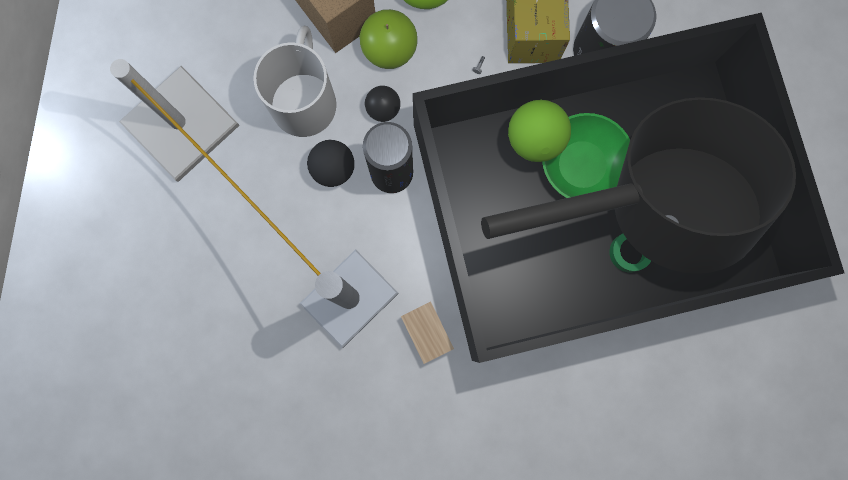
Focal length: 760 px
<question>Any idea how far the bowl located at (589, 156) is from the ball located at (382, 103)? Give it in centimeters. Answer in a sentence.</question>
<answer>The distance from the bowl located at (589, 156) to the ball located at (382, 103) is 26.3 cm.</answer>
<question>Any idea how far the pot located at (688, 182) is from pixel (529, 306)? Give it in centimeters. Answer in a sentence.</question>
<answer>The distance from the pot located at (688, 182) to pixel (529, 306) is 23.5 cm.</answer>
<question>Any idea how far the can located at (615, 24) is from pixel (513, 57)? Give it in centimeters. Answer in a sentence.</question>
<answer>The distance from the can located at (615, 24) to pixel (513, 57) is 13.7 cm.</answer>
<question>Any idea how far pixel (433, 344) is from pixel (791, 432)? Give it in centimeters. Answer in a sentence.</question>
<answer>The distance from pixel (433, 344) to pixel (791, 432) is 43.7 cm.</answer>
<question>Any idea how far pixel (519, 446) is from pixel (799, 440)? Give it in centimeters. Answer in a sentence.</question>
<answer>The distance from pixel (519, 446) to pixel (799, 440) is 33.2 cm.</answer>
